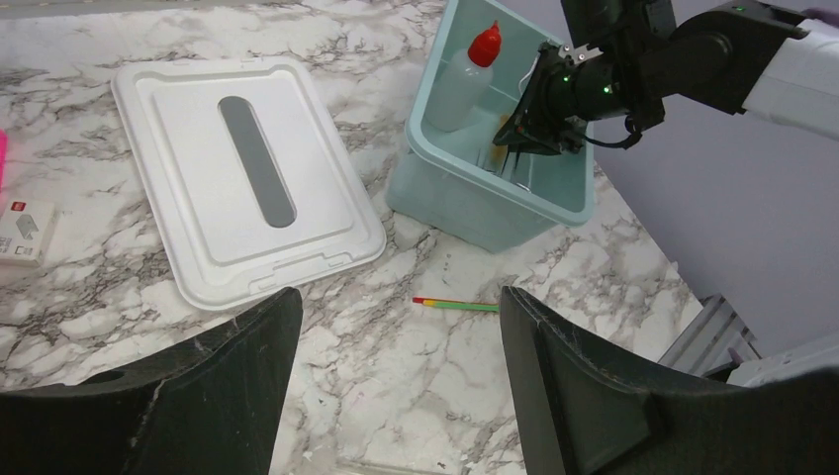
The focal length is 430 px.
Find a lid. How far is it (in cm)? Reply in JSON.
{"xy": [269, 223], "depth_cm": 43.7}
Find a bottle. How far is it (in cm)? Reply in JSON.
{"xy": [461, 84], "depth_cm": 54.0}
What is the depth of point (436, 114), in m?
0.589
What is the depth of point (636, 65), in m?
0.334
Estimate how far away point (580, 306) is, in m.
0.582
